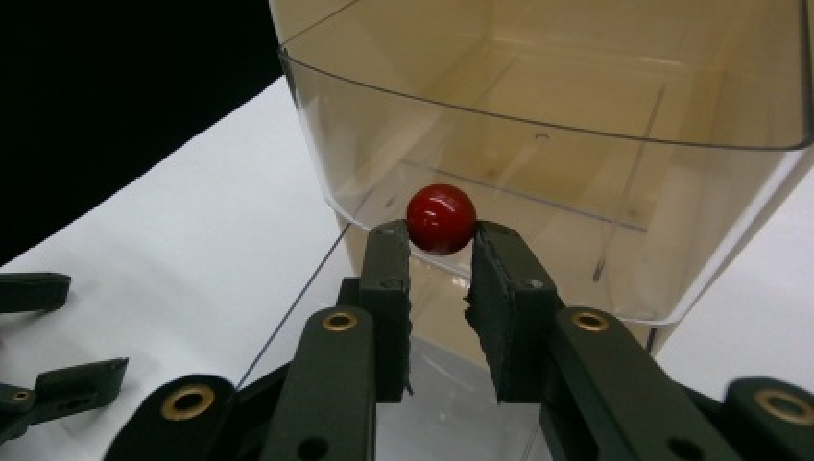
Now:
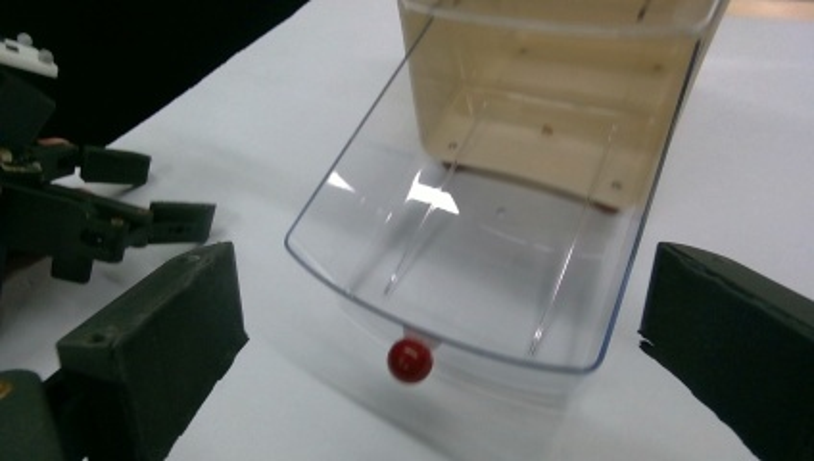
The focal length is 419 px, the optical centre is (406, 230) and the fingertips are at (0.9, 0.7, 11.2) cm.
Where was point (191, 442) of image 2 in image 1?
out of view
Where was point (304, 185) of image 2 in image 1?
[237, 327]
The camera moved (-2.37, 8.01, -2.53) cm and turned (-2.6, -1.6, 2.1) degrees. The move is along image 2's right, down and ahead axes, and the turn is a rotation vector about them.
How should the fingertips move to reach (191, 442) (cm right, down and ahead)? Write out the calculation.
Same point in image 1: out of view, so can't triangulate
Estimated depth ≈ 18.3 cm
Right of the camera ≈ -9.5 cm
Down from the camera ≈ 9.4 cm
From the fingertips = (right, down, depth) - fingertips = (-9.5, 9.4, 18.3) - (0.9, 0.7, 11.2) = (-10.4, 8.7, 7.1) cm
Between the fingers? no
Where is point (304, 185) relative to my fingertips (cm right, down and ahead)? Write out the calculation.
Same point in image 1: (237, 327)
Lens distortion: small
Corrected for the turn = (237, 327) rotated by (2.6, 1.6, -2.1) degrees = (255, 312)
Disparity in y = 312 - 185 = 127 px
Pixels from centre = 312 - 230 = 82 px
Depth = (focal length × move down - pixels from centre × move ahead) / disparity = (419 × 8.01 - 82 × (-2.53)) / 127 = (3356.19 - (-207.46)) / 127 = 3563.65 / 127 = 28.1 cm
Right of the camera = (x - centre x) × depth / focal length = (304 - 406) × 28.1 / 419 = -6.8 cm
Down from the camera = (y - centre y) × depth / focal length = (185 - 230) × 28.1 / 419 = -3.0 cm
From the fingertips = (right, down, depth) - fingertips = (-6.8, -3.0, 28.1) - (0.9, 0.7, 11.2) = (-7.7, -3.7, 16.9) cm
Between the fingers? no
